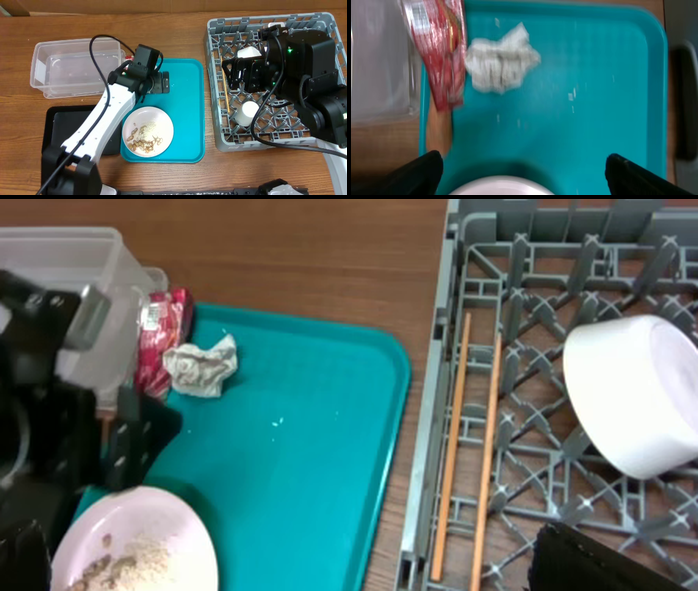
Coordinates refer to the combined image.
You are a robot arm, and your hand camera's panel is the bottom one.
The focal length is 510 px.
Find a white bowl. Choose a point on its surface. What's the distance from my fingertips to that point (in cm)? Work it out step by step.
Where the fingertips would meet: at (286, 549), depth ≈ 9.5 cm
White bowl: at (645, 396), depth ≈ 32.4 cm
Ahead = object depth - fingertip depth = 32.4 - 9.5 = 22.9 cm
Right of the fingertips ≈ 23.0 cm
Down from the fingertips ≈ -1.3 cm
Straight-line distance = sqrt(ahead^2 + right^2 + down^2) = sqrt(22.9^2 + 23.0^2 + (-1.3)^2) = 32.5 cm
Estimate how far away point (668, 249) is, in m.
0.401
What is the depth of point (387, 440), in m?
0.470
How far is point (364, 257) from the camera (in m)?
0.570
